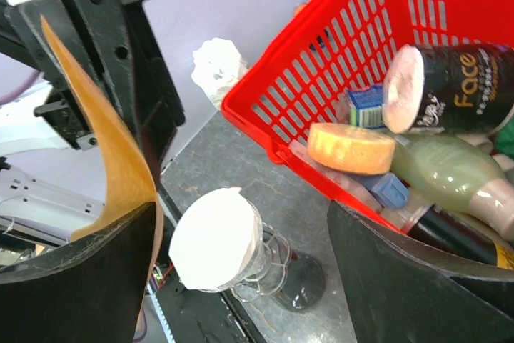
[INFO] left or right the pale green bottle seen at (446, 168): Right.
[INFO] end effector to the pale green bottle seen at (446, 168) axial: 137mm.
